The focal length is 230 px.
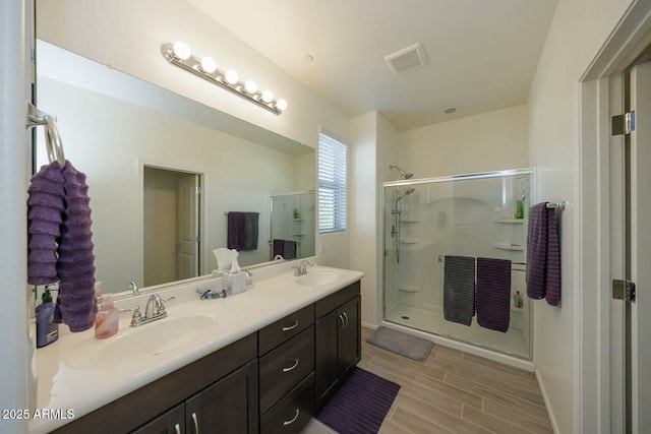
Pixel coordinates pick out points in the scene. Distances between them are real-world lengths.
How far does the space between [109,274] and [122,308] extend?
0.56 feet

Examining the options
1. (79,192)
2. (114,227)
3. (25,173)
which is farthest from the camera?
(114,227)

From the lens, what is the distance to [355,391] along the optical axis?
171 cm

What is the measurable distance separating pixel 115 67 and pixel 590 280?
2395mm

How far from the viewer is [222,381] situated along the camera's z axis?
92 cm

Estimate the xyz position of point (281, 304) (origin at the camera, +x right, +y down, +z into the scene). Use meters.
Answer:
(-0.24, 0.48, 1.25)

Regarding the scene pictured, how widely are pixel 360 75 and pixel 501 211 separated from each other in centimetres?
205

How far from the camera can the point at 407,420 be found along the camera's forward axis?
148 cm

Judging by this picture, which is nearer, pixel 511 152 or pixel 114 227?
pixel 114 227

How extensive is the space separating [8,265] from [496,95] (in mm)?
3344

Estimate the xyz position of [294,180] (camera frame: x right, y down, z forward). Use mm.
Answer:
(-284, -335, 2084)

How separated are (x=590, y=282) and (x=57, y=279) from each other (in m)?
1.88

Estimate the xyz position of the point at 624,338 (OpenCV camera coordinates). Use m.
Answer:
(1.26, 0.52, 0.96)

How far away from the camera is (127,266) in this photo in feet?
3.71

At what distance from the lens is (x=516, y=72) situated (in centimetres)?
198

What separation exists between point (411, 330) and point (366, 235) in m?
1.16

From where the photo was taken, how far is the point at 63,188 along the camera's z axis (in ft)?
1.88

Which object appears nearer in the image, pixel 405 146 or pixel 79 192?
pixel 79 192

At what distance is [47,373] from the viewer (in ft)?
2.29

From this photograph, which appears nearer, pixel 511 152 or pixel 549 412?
pixel 549 412

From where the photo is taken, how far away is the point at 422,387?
1.75 metres

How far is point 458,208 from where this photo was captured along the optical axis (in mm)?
2654

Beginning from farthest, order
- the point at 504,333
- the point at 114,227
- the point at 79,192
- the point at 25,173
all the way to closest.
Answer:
the point at 504,333
the point at 114,227
the point at 79,192
the point at 25,173
